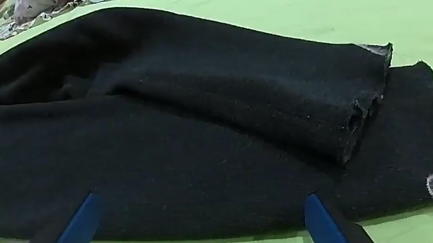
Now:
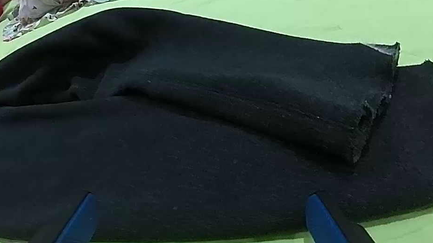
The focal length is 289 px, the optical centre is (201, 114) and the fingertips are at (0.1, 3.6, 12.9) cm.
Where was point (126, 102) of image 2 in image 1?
[120, 101]
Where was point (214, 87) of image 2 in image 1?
[207, 88]
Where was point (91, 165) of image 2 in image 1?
[83, 164]
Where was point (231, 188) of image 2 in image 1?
[222, 188]
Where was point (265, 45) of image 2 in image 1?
[258, 45]
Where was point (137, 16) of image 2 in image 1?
[131, 16]
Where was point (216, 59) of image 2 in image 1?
[209, 59]
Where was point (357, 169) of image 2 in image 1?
[347, 170]
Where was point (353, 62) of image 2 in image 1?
[345, 63]
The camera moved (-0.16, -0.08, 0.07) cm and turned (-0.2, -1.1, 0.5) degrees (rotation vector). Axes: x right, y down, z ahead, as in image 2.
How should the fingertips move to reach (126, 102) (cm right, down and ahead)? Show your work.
Match in image 1: (120, 101)
Lens distortion: small
Without the rotation = (120, 101) rotated by (0.2, 1.1, -0.5) degrees = (126, 101)
Shift in y = 101 − 102 = -1 px, too small to triangulate
Estimated depth ≈ 22.7 cm
Right of the camera = (x − centre x) × depth / focal length = (126 − 201) × 22.7 / 289 = -5.9 cm
Down from the camera = (y − centre y) × depth / focal length = (102 − 114) × 22.7 / 289 = -0.9 cm
From the fingertips = (right, down, depth) − fingertips = (-5.9, -0.9, 22.7) − (0.1, 3.6, 12.9) = (-6.0, -4.5, 9.8) cm
Would closing now pinch that exact spot? no
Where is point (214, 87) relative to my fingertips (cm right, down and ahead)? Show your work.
Match in image 1: (207, 88)
Lens distortion: small
Without the rotation = (207, 88) rotated by (0.2, 1.1, -0.5) degrees = (212, 87)
Shift in x = 212 − 214 = -2 px, too small to triangulate
Estimated depth ≈ 18.3 cm
Right of the camera = (x − centre x) × depth / focal length = (214 − 201) × 18.3 / 289 = 0.8 cm
Down from the camera = (y − centre y) × depth / focal length = (87 − 114) × 18.3 / 289 = -1.7 cm
From the fingertips = (right, down, depth) − fingertips = (0.8, -1.7, 18.3) − (0.1, 3.6, 12.9) = (0.7, -5.3, 5.4) cm
Would closing now pinch that exact spot? no
